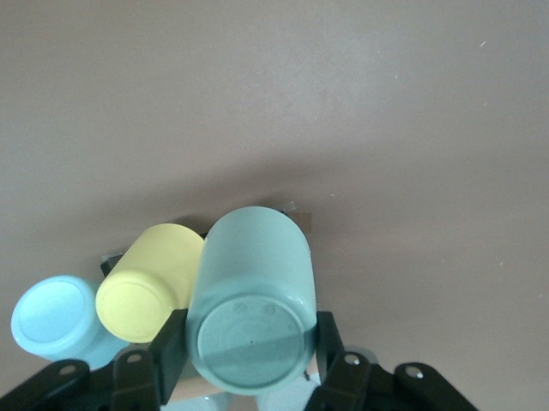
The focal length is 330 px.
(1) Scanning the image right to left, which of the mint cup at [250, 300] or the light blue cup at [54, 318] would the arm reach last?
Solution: the light blue cup
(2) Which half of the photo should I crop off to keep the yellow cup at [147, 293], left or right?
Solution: right
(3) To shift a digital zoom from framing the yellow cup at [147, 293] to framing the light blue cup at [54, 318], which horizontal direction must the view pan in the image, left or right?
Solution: left
